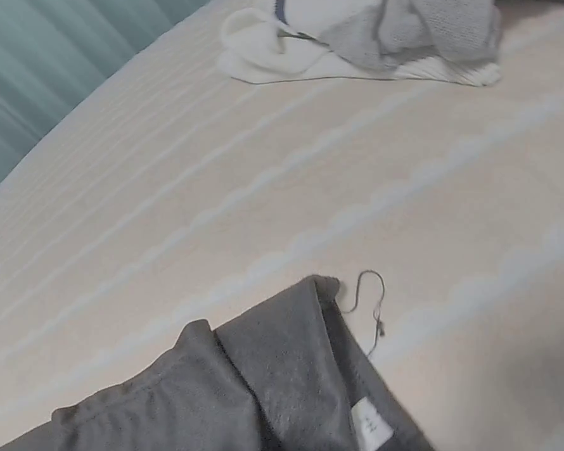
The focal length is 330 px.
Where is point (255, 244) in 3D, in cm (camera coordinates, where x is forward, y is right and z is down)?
(22.1, -1.7, 1.2)

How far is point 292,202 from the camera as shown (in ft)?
0.763

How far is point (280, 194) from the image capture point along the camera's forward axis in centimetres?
24.3

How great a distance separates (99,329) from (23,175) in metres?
0.914

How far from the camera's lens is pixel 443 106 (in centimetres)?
23.6

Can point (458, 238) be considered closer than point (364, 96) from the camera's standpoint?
Yes

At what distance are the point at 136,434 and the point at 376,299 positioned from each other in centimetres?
15.5

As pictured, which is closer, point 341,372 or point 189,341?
point 341,372

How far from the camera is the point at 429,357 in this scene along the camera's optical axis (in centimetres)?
13.9

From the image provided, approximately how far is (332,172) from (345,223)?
1.88 inches

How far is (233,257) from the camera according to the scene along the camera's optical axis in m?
0.222

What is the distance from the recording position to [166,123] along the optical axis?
0.433 metres

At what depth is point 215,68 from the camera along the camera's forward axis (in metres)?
0.483

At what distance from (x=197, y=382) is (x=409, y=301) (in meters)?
0.119

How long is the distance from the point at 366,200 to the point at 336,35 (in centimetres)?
16.7

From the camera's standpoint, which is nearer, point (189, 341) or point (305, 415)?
point (305, 415)

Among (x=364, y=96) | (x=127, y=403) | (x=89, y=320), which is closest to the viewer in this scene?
(x=127, y=403)

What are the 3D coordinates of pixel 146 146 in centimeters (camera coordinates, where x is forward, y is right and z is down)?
(41.6, -17.2, -11.1)

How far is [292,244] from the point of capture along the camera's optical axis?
20.9cm

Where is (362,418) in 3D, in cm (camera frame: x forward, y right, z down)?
(12.9, 3.9, 8.0)

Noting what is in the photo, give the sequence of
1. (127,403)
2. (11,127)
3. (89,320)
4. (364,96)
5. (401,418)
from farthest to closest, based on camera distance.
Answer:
1. (11,127)
2. (364,96)
3. (89,320)
4. (127,403)
5. (401,418)

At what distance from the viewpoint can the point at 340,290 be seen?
0.176m

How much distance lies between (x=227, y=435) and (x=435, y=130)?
0.225 metres
